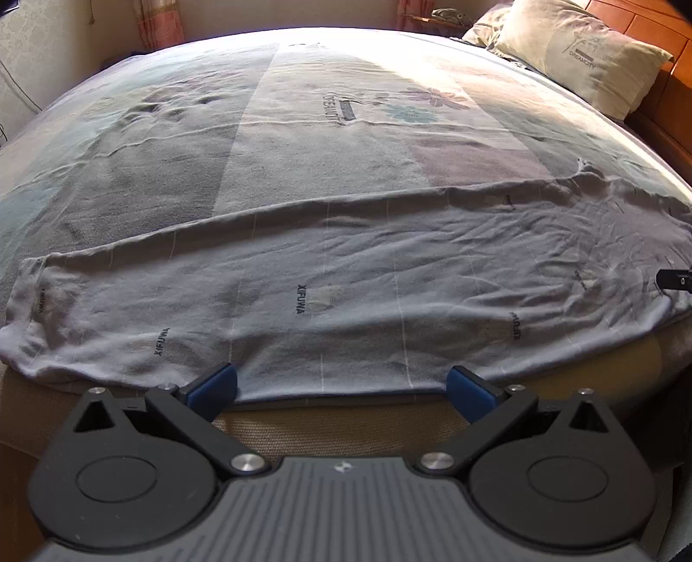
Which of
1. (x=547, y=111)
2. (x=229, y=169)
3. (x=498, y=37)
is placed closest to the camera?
(x=229, y=169)

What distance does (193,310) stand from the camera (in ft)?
0.545

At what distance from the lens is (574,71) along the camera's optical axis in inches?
24.79

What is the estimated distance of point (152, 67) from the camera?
0.632m

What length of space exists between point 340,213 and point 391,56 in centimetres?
63.2

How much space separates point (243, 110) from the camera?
0.342 meters

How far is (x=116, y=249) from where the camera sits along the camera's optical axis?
188 mm

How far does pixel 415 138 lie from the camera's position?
31.1cm

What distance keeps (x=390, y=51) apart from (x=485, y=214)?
68.5 centimetres

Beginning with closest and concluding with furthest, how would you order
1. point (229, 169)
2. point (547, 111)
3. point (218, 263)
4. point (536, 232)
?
point (218, 263) → point (536, 232) → point (229, 169) → point (547, 111)

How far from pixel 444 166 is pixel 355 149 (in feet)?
0.278

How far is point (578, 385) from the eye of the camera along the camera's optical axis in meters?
0.146

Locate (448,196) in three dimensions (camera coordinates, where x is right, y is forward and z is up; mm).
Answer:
(81, 231, 73)

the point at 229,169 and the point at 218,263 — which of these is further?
the point at 229,169

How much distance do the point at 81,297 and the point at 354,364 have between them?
7.39 inches

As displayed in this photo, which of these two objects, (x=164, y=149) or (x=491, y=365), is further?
(x=164, y=149)

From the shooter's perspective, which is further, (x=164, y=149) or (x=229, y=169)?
(x=164, y=149)

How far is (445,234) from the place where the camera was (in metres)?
0.210

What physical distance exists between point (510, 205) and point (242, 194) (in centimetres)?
21.7

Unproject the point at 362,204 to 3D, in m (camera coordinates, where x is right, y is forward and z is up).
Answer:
(0.014, 0.217, 0.060)

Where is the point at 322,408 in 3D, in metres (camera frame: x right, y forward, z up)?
(-0.009, 0.143, -0.054)

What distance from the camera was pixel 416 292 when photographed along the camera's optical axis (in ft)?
0.588

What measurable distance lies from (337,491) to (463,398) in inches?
3.36
